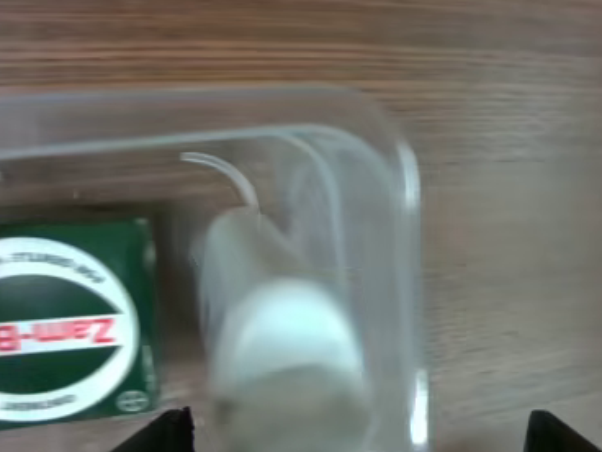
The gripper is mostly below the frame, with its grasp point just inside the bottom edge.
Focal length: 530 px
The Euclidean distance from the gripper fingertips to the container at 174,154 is 125 mm.
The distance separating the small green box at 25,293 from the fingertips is 107 mm.
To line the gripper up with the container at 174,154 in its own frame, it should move 64 mm left and 21 mm up.
